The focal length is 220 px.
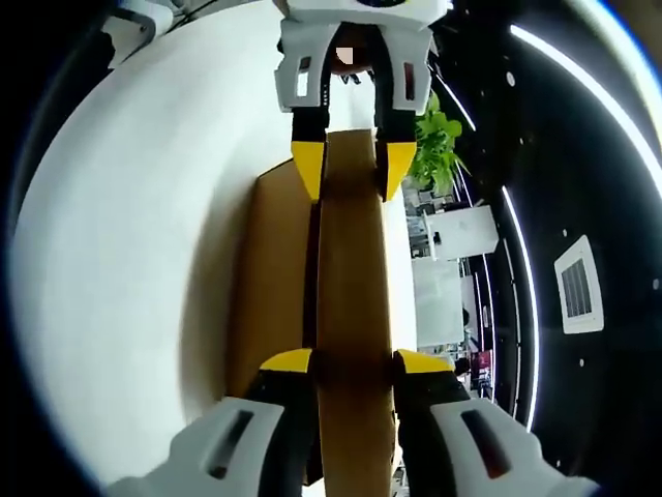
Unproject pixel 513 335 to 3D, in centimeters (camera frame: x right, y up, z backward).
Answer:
(350.1, -172.5, -328.4)

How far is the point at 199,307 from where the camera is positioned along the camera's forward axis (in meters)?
0.151

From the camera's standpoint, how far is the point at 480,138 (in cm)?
367.1

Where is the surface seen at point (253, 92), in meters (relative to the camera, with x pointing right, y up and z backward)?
(-0.135, 0.237, -0.237)

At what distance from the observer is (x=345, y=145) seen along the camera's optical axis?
178 mm

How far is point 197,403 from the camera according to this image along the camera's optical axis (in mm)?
118

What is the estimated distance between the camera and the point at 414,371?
0.262 ft

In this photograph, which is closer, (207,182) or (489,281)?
(207,182)

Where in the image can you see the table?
(124, 228)

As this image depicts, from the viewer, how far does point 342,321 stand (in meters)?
0.118

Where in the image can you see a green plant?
(440, 145)

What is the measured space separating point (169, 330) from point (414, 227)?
440.7 cm

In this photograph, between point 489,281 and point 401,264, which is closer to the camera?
point 401,264

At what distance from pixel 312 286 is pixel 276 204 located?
102 mm

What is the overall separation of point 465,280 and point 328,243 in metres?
5.388

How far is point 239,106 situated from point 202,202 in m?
0.153

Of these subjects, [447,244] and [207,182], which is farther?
[447,244]

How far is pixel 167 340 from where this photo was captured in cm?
11.5

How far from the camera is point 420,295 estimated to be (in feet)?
3.643
